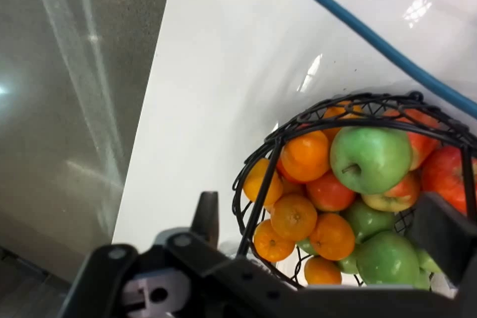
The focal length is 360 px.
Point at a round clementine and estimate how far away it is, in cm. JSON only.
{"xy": [294, 214], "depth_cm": 41.9}
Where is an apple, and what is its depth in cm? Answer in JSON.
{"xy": [371, 155], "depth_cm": 31.2}
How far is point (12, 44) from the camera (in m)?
1.826
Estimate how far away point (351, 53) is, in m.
0.383
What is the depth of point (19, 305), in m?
3.810
